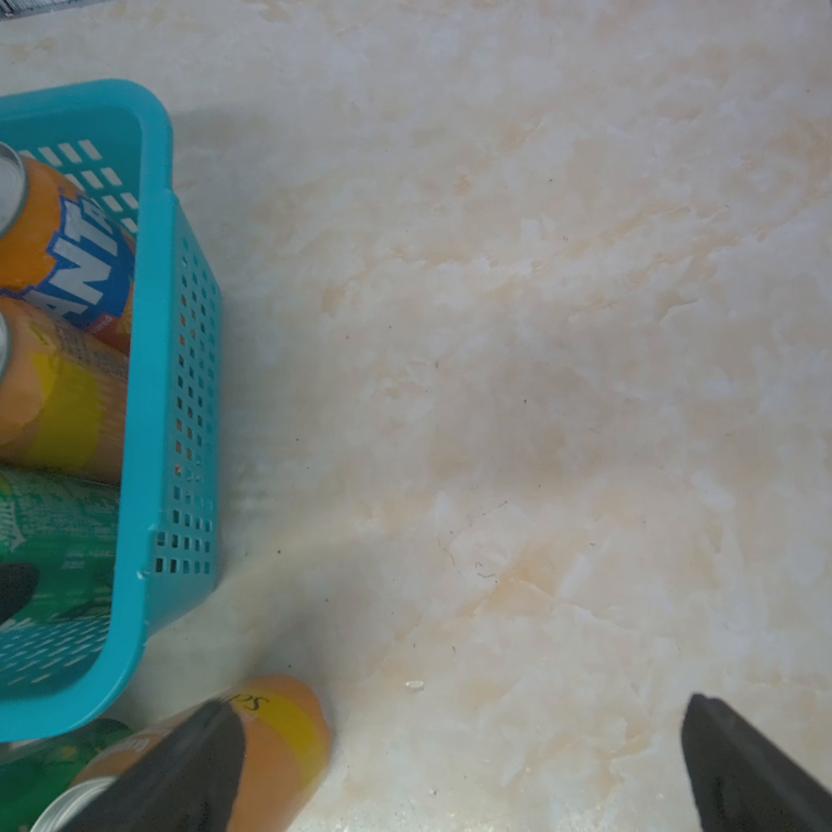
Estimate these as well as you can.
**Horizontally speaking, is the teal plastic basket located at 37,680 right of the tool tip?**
Nope

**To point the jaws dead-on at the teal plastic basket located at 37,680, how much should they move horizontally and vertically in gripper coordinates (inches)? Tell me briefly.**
The gripper should go 6.6in left and 2.8in down.

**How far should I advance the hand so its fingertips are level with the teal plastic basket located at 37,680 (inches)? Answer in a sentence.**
Projected onto the approach axis, the distance from the fingertips to the teal plastic basket located at 37,680 comes to 2.4in.

